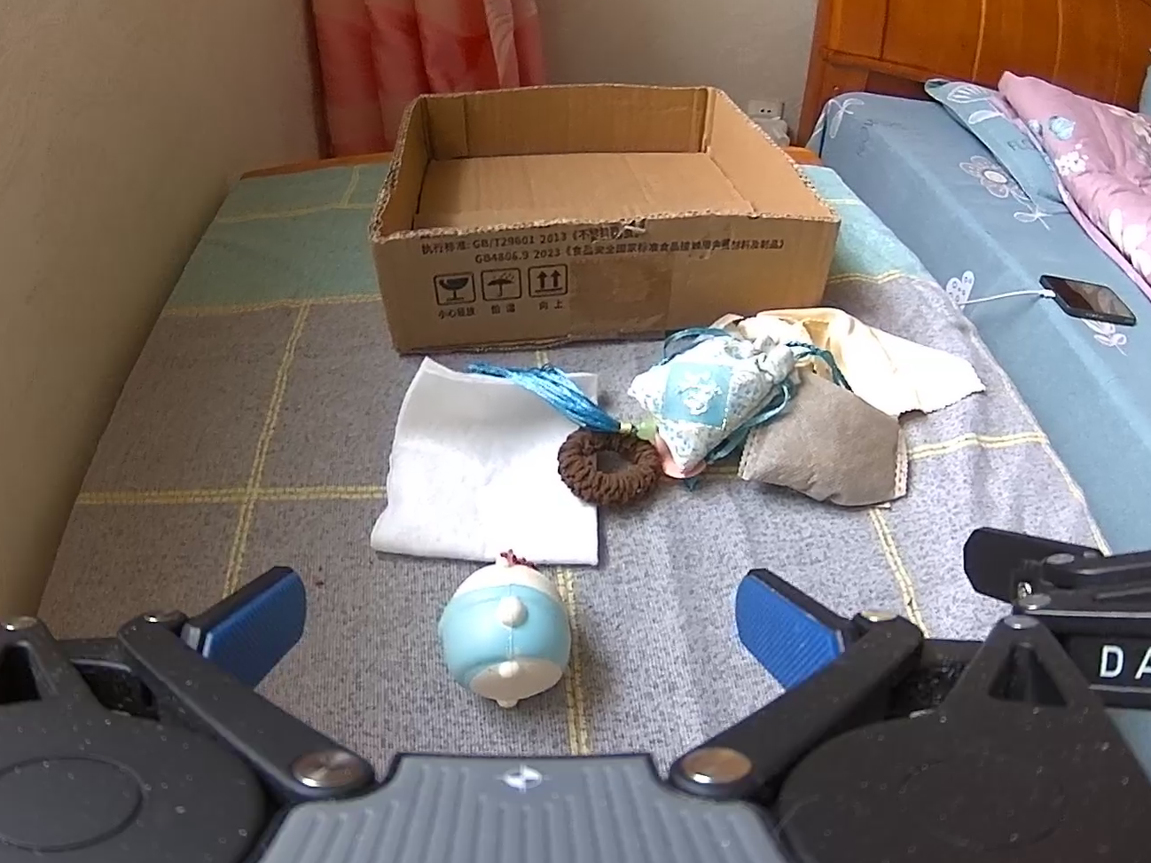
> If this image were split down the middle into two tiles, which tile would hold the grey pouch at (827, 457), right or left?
right
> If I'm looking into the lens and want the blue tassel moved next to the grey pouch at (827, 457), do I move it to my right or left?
left
